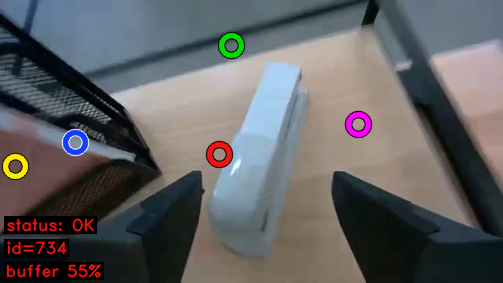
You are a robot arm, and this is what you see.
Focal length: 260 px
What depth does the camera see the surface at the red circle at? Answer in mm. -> Around 190 mm.
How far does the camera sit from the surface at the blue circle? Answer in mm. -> 130 mm, roughly.
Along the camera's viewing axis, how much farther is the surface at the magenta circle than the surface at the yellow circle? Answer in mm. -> Depth difference is 68 mm.
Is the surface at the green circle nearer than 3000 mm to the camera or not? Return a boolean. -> True
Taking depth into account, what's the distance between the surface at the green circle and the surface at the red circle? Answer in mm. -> The distance is about 1192 mm.
